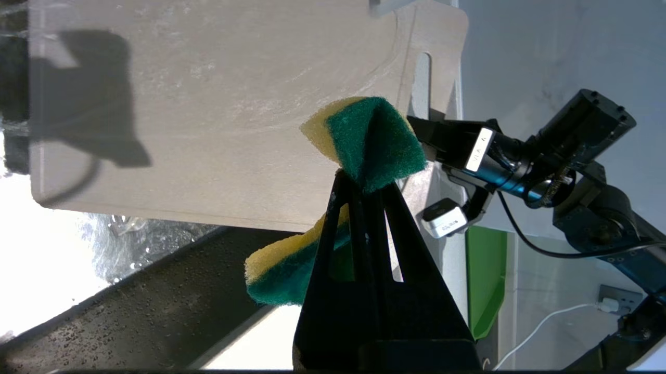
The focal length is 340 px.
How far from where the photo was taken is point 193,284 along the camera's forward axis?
434 millimetres

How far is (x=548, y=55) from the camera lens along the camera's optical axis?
588mm

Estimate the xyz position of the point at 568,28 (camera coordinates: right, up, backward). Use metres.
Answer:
(0.386, 0.267, -0.555)

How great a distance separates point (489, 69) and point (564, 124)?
13.91 inches

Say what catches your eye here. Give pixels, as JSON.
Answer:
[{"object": "green board", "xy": [487, 269]}]

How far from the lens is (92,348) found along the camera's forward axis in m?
0.356

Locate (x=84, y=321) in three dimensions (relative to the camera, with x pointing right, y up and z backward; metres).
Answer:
(-0.289, -0.152, -0.392)

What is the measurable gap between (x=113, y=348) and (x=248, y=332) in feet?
0.472

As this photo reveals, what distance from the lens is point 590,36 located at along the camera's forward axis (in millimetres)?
545

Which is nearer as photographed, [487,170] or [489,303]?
[487,170]

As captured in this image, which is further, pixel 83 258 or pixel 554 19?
pixel 554 19

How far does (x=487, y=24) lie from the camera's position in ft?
2.016

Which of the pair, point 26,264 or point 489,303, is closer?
point 26,264

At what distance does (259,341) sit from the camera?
1.175 ft

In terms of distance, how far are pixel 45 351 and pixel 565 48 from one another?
2.735 ft

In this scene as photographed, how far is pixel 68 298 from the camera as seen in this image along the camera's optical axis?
39.9cm

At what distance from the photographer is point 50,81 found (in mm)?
352

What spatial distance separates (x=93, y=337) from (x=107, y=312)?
3.8 cm
